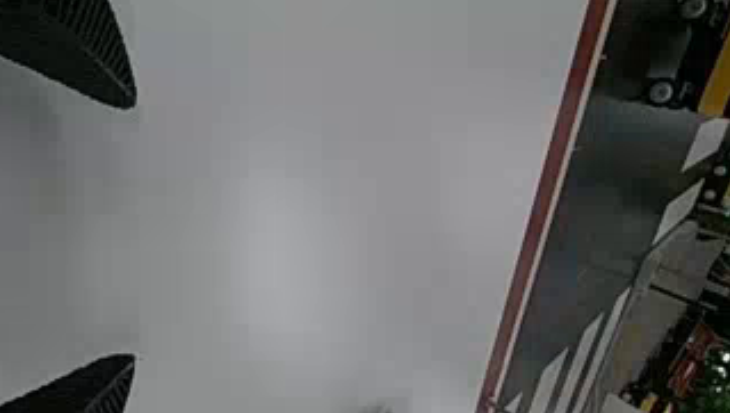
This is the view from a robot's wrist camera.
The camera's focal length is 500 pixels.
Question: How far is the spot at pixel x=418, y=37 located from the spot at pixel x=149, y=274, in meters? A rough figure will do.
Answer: approximately 0.21 meters

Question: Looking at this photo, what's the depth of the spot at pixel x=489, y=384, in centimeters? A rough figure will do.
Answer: approximately 341 centimeters

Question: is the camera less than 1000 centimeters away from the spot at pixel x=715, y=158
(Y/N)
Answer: Y

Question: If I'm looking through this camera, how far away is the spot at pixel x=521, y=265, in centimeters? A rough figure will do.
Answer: approximately 306 centimeters

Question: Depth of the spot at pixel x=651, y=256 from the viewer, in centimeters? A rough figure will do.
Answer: approximately 617 centimeters

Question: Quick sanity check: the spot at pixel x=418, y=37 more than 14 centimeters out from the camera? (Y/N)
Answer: Y

